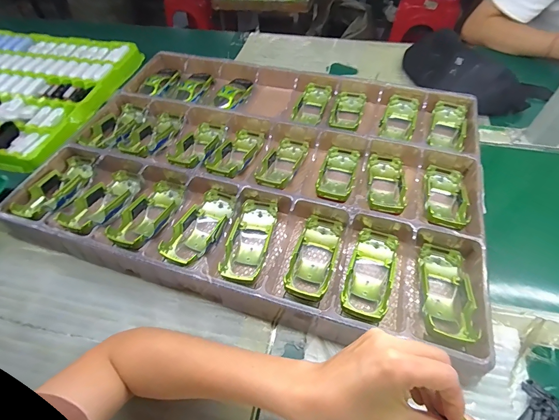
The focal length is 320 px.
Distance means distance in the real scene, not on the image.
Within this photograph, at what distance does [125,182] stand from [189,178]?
0.130m

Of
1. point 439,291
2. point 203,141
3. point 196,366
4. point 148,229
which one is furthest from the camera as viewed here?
point 203,141

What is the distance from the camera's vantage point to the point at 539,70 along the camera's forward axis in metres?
0.717

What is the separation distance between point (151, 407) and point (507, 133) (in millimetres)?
691

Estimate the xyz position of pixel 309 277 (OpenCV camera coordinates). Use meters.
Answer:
(0.038, 0.085, 0.408)

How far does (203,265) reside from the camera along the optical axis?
1.262 feet

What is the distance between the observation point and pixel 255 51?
0.775 m

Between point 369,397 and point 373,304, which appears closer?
point 369,397

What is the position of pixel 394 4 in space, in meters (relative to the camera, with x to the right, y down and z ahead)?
(0.706, -1.265, 1.918)

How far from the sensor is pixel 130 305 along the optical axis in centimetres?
40.6

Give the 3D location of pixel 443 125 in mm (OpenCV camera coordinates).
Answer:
(294, -152, 565)

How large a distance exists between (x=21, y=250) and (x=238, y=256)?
0.319 meters

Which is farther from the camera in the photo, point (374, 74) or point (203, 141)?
point (374, 74)

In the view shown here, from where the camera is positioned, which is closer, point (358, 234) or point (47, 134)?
point (358, 234)

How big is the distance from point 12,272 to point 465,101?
29.85 inches

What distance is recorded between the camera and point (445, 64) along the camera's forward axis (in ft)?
2.032

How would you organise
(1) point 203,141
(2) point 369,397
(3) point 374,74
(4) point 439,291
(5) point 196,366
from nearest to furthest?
(2) point 369,397, (5) point 196,366, (4) point 439,291, (1) point 203,141, (3) point 374,74

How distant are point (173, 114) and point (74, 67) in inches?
12.14

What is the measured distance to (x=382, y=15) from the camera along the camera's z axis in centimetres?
202.4

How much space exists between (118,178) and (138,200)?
0.272 ft

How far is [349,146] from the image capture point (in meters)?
0.526

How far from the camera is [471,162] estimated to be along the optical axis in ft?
1.559

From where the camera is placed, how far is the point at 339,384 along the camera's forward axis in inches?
9.18
